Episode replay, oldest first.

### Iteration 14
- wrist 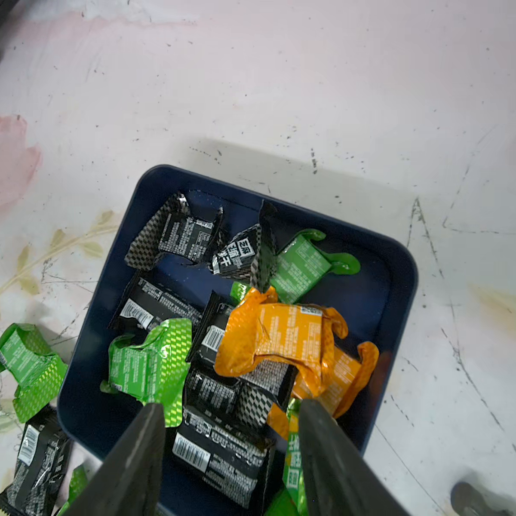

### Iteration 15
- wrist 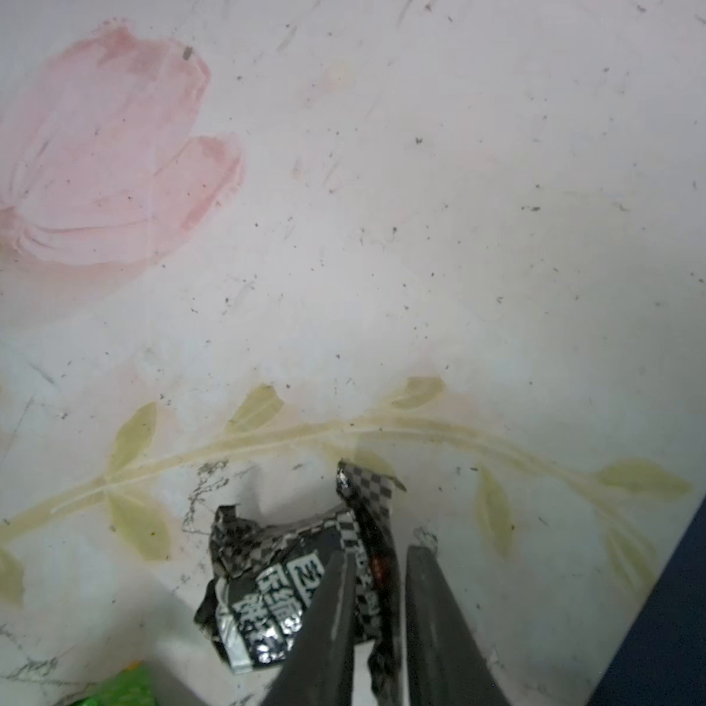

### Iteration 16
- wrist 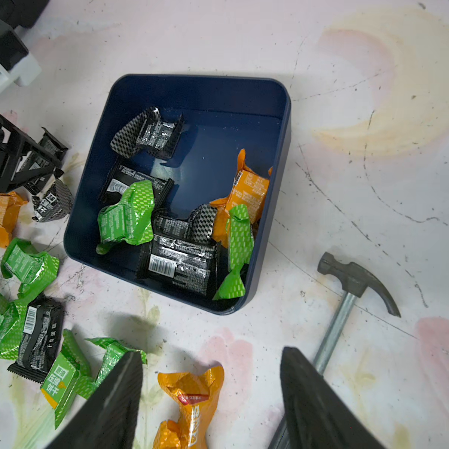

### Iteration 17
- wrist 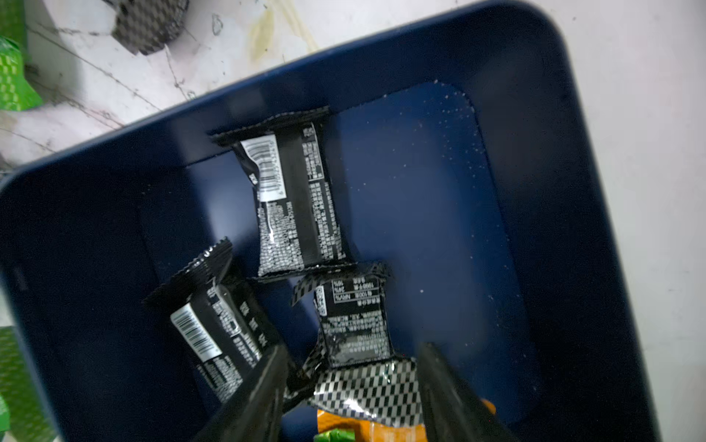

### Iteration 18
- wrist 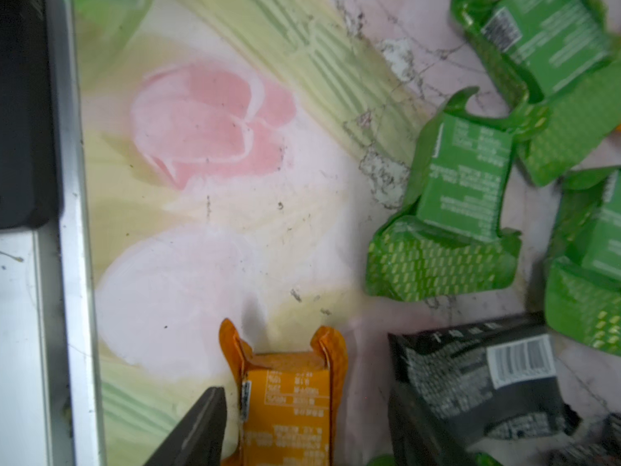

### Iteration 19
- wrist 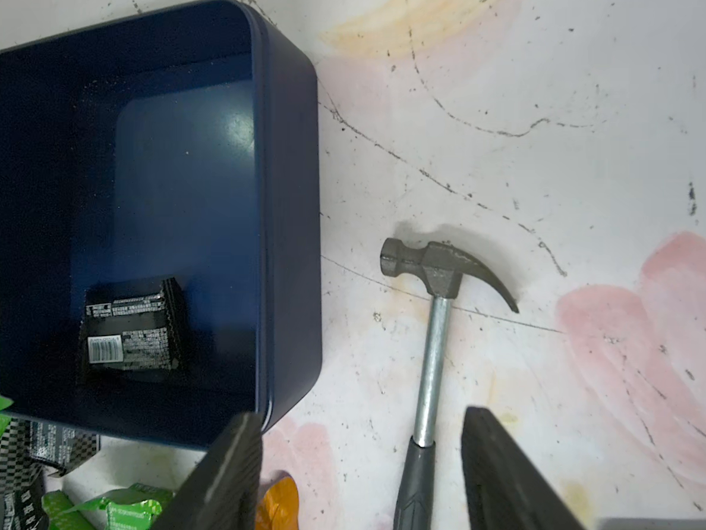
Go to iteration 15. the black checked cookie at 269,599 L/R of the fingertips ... left
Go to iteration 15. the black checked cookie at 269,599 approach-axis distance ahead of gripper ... 0.2 in
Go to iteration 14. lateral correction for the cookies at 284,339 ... 1.3 in right
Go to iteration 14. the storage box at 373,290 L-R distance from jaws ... 4.0 in right
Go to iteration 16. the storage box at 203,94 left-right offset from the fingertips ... 0.3 in left
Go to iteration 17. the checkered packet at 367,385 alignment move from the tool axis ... 0.3 in right and 1.3 in down
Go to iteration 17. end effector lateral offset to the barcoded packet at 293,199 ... 1.0 in left
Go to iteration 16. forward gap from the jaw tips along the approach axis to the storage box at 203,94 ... 8.8 in
